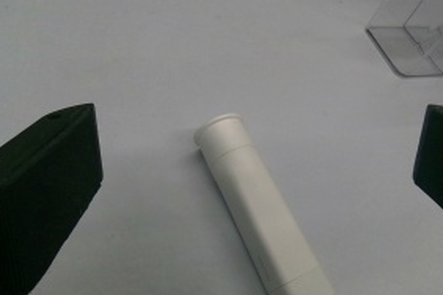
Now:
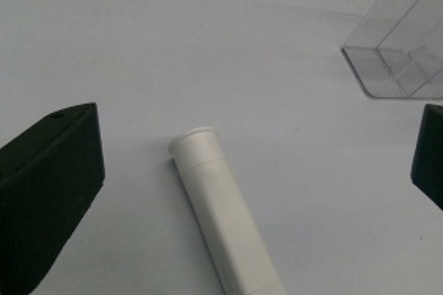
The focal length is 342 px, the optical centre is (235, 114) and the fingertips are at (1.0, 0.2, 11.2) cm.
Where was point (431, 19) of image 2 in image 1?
out of view
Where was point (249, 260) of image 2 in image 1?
[286, 246]
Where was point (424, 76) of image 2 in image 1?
out of view
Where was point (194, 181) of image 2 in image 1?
[221, 169]
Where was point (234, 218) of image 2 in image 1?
[267, 205]
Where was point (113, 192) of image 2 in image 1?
[140, 186]
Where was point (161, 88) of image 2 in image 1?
[182, 81]
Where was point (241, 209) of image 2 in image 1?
[273, 195]
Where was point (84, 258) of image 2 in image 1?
[115, 252]
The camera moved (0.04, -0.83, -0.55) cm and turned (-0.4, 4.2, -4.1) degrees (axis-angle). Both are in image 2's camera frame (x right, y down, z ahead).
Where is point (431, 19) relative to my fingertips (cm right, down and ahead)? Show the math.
Match in image 1: out of view, so can't triangulate
Estimated depth: about 22.7 cm
Right of the camera = (x - centre x) * depth / focal length = (431 - 235) * 22.7 / 342 = 13.0 cm
Down from the camera = (y - centre y) * depth / focal length = (19 - 114) * 22.7 / 342 = -6.3 cm
Offset = (right, down, depth) - fingertips = (13.0, -6.3, 22.7) - (1.0, 0.2, 11.2) = (12.0, -6.5, 11.5) cm
Is that point where the fingertips would close? no
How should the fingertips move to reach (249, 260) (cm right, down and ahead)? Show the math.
Match in image 1: (286, 246)
Lens distortion: small
With the camera's turn undone = (286, 246) rotated by (0.4, -4.2, 4.1) degrees = (251, 245)
Parallax in y = 245 - 260 = -15 px
Pixels from centre = 245 - 114 = 131 px
Depth = (focal length * move down - pixels from centre * move ahead) / parallax = (342 * (-0.83) - 131 * (-0.55)) / (-15) = (-283.86 - (-72.05)) / (-15) = -211.81 / (-15) = 14.1 cm
Right of the camera = (x - centre x) * depth / focal length = (249 - 235) * 14.1 / 342 = 0.6 cm
Down from the camera = (y - centre y) * depth / focal length = (260 - 114) * 14.1 / 342 = 6.0 cm
Offset = (right, down, depth) - fingertips = (0.6, 6.0, 14.1) - (1.0, 0.2, 11.2) = (-0.4, 5.8, 2.9) cm
Is that point where the fingertips would close? no
